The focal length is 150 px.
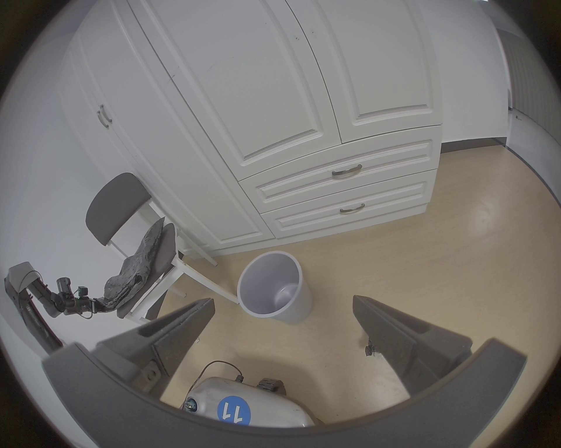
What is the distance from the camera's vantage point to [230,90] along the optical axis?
33.4 cm

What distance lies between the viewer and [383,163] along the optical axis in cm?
44.9

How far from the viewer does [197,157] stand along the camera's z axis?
0.49 meters

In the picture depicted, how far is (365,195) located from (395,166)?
6.38 inches

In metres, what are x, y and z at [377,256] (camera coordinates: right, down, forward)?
(0.427, 0.140, 0.580)

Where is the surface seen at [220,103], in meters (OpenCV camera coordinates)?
(-0.179, -0.364, 0.363)

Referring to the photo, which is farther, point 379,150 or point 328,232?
point 328,232

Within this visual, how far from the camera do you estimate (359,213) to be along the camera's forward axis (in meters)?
0.63

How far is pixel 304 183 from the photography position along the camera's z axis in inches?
21.63

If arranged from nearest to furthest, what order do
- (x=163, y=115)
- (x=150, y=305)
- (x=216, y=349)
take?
(x=163, y=115) < (x=150, y=305) < (x=216, y=349)

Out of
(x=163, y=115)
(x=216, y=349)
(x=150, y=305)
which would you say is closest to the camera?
(x=163, y=115)

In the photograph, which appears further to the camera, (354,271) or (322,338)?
(354,271)

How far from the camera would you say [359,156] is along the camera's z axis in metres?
0.45

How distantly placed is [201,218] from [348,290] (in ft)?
2.55

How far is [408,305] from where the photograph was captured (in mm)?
398

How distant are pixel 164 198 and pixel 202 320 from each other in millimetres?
823

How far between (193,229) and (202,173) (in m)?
0.40

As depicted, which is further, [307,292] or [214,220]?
[214,220]

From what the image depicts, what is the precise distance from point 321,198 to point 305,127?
0.920ft

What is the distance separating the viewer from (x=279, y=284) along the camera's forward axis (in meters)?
0.64

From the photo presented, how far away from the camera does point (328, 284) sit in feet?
1.96

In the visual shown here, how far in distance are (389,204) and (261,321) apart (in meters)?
0.77

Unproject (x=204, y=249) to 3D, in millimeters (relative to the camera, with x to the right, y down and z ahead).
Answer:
(-520, 170, 961)
